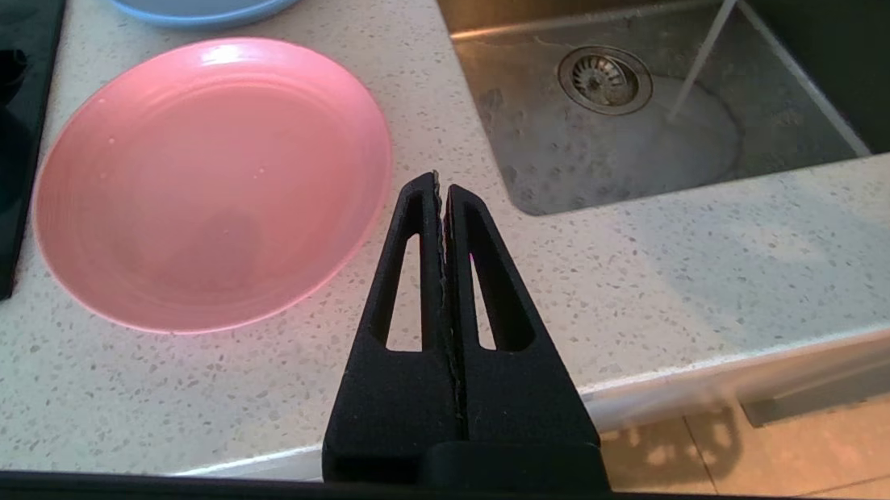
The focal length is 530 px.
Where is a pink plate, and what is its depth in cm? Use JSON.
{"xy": [213, 185], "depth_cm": 31.5}
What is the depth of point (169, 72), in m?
0.343
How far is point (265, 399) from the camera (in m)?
0.258
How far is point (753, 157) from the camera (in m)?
0.614
